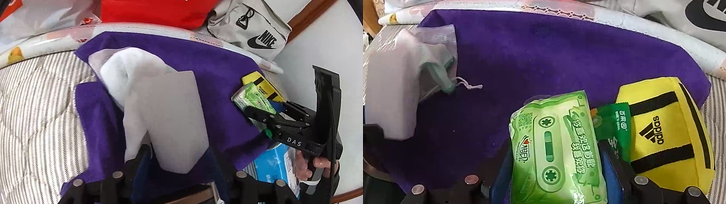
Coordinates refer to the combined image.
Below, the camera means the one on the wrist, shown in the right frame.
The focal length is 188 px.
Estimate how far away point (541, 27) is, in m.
0.192
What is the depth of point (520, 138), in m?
0.109
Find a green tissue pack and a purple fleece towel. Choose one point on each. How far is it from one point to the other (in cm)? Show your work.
Green tissue pack: at (555, 156), depth ≈ 9.6 cm
Purple fleece towel: at (552, 47), depth ≈ 19.6 cm
Offset across the image ≈ 8.5 cm
Depth offset = 19.6 − 9.6 = 10.0 cm
Distance = √(offset across the image² + depth offset²) = √(8.5² + 10.0²) = 13.1 cm
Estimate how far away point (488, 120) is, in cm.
16.9
